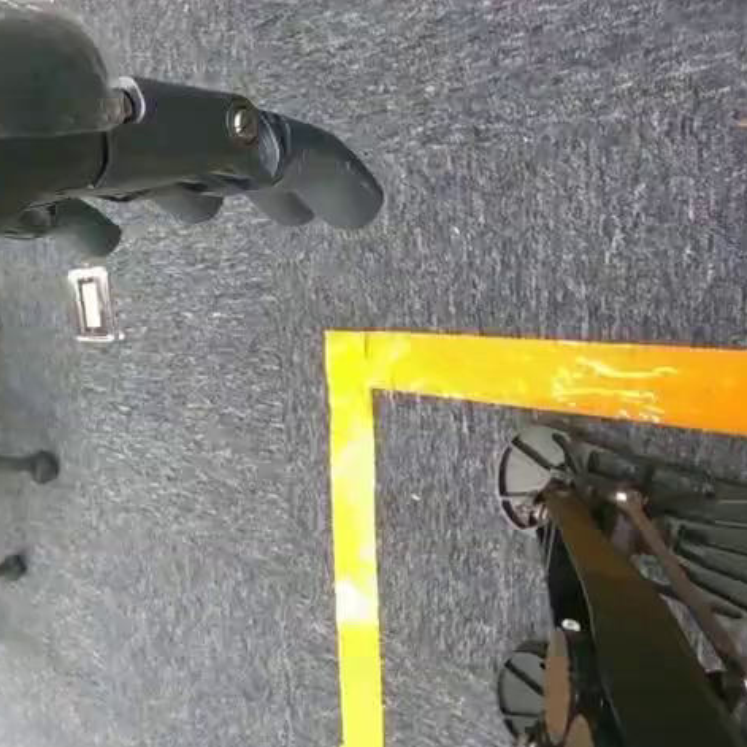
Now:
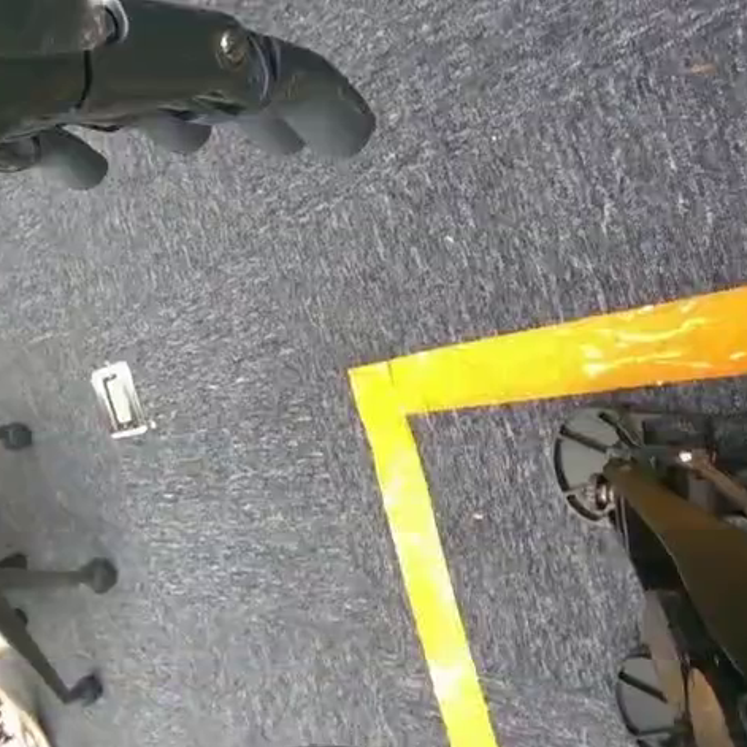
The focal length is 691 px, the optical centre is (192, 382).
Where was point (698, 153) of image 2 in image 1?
[718, 208]
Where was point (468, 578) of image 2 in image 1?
[393, 549]
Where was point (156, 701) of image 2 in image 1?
[76, 591]
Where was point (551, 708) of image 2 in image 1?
[437, 675]
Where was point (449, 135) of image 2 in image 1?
[482, 124]
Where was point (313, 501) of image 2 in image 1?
[263, 446]
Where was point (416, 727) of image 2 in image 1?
[312, 665]
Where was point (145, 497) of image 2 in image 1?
[100, 403]
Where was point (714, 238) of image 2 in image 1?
[707, 296]
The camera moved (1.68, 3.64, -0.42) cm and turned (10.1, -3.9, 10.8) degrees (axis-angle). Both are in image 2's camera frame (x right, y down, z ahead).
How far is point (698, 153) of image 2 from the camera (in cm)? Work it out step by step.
In image 1: (718, 208)
Lens distortion: too large to triangulate
Depth by eye ≈ 33.1 cm
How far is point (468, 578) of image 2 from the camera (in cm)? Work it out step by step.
In image 1: (393, 549)
Lens distortion: small
Corrected for the turn = (393, 549) rotated by (-10.1, 3.9, -10.8) degrees = (500, 640)
Parallax in y = 640 - 578 = 62 px
Pixels from centre = 640 - 382 = 258 px
Depth = (focal length × move down - pixels from centre × move ahead) / parallax = (691 × 3.64 - 258 × (-0.42)) / 62 = (2515.24 - (-108.36)) / 62 = 2623.6 / 62 = 42.3 cm
